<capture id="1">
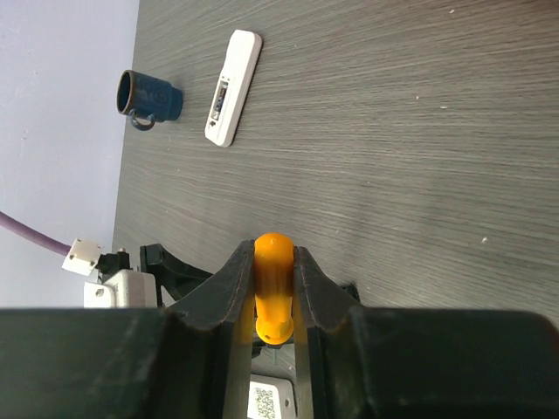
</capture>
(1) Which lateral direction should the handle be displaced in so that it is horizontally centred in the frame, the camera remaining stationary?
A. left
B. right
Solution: B
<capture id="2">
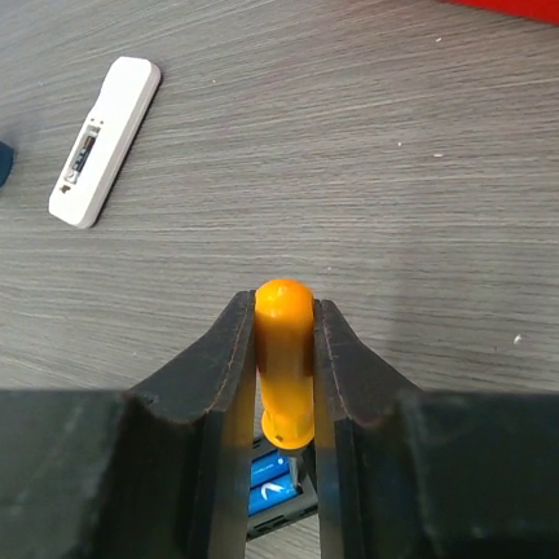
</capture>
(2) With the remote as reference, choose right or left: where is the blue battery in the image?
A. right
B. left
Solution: A
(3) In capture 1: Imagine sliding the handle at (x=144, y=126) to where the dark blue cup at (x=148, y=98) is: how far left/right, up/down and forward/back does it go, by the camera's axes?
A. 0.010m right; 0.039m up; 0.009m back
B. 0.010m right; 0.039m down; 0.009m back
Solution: A
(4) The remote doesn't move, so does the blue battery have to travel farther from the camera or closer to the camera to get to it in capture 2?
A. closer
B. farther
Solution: B
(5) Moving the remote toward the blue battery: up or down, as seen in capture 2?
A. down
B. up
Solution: A
